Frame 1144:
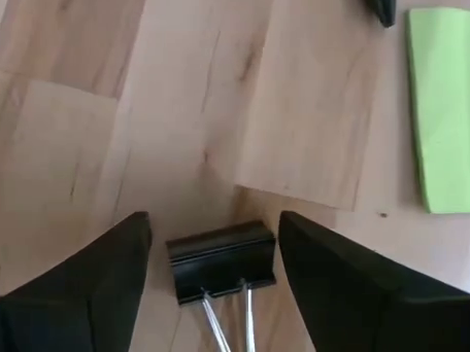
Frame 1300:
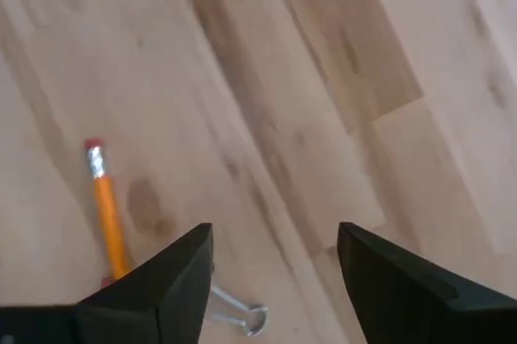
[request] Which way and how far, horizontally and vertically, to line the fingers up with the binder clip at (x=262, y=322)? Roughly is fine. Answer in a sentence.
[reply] 0 centimetres left and 7 centimetres down should do it.
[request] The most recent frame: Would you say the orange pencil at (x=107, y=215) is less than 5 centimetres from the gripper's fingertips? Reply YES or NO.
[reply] NO
